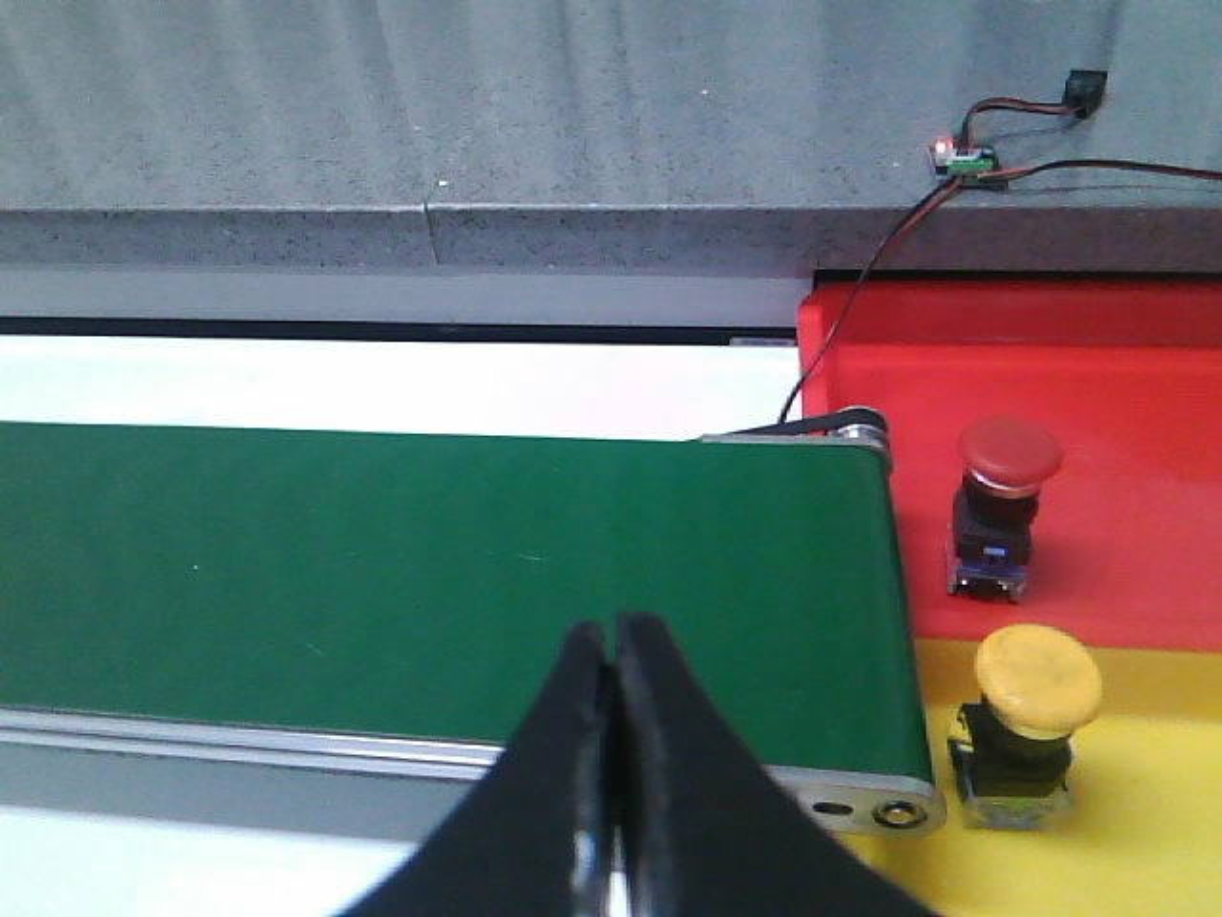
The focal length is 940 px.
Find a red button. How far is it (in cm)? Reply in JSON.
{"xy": [1007, 449], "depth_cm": 37.4}
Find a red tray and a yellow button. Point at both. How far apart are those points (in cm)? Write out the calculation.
Red tray: at (1104, 362), depth ≈ 53.0 cm
Yellow button: at (1041, 682), depth ≈ 29.3 cm
Gap across the image ≈ 18.6 cm
Depth gap = 53.0 - 29.3 = 23.7 cm
Distance = √(gap across the image² + depth gap²) = √(18.6² + 23.7²) = 30.1 cm
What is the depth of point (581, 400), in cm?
54.3
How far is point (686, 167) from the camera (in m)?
0.55
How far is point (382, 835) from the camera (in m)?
0.35
